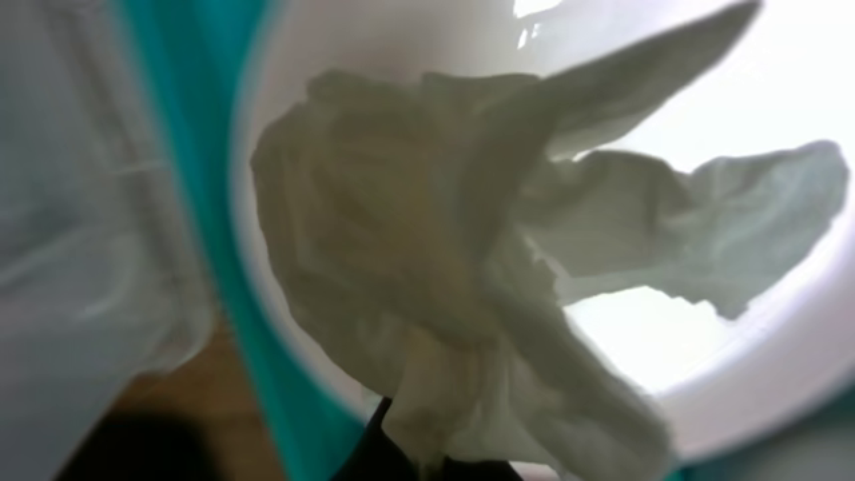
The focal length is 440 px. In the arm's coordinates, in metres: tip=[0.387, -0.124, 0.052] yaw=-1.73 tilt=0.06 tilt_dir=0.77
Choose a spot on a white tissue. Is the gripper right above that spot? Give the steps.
White tissue: at (422, 207)
Spot straight below the gripper: (429, 335)
Offset right in the picture ≈ -0.003 m
Offset up in the picture ≈ 0.032 m
Picture right, in the arm's axes = (cos(yaw), sin(yaw)) = (cos(-1.73), sin(-1.73)) = (-0.159, -0.987)
Picture up, in the arm's axes = (-sin(yaw), cos(yaw)) = (0.987, -0.159)
Move = offset right × picture right + offset up × picture up = -0.003 × (-0.159, -0.987) + 0.032 × (0.987, -0.159) = (0.032, -0.002) m
Target = tip + move = (0.387, -0.124) + (0.032, -0.002) = (0.419, -0.126) m
Length of the move = √(0.032² + (-0.002)²) = 0.032 m
Lined up (within 0.02 m)? 0.032 ≥ 0.02, so no
